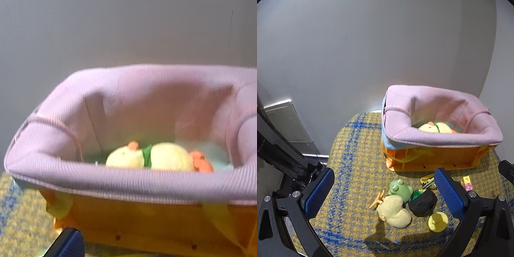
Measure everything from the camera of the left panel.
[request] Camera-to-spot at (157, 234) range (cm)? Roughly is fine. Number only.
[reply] 29
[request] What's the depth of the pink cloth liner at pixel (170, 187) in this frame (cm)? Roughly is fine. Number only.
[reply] 20
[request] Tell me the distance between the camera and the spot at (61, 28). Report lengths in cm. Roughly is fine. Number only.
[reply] 42
